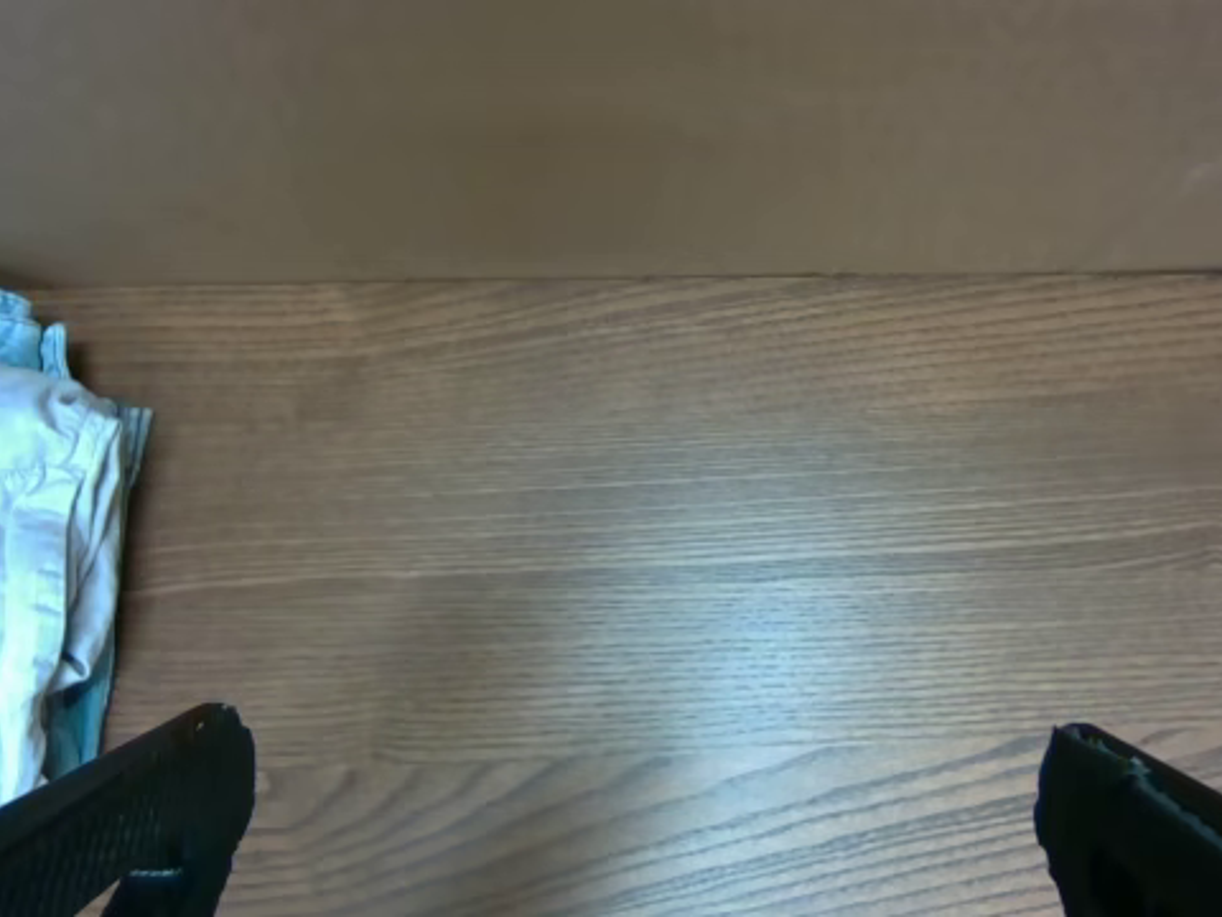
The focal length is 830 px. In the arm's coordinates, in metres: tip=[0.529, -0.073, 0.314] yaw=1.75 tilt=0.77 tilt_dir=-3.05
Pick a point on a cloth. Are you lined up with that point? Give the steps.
Cloth: pixel (1, 497)
Going straight down, the gripper lands at: (593, 733)
Error right in the picture ≈ -0.241 m
Error up in the picture ≈ 0.087 m
Picture right, in the arm's axes = (cos(yaw), sin(yaw)) = (cos(1.75), sin(1.75)) = (-0.178, 0.984)
Picture up, in the arm's axes = (-sin(yaw), cos(yaw)) = (-0.984, -0.178)
Move = error right · picture right + error up · picture up = -0.241 · (-0.178, 0.984) + 0.087 · (-0.984, -0.178) = (-0.043, -0.253) m
Target = tip + move = (0.529, -0.073) + (-0.043, -0.253) = (0.486, -0.326) m
Distance to move = √((-0.043)² + (-0.253)²) = 0.257 m
Lined up (within 0.02 m)? 0.257 ≥ 0.02, so no
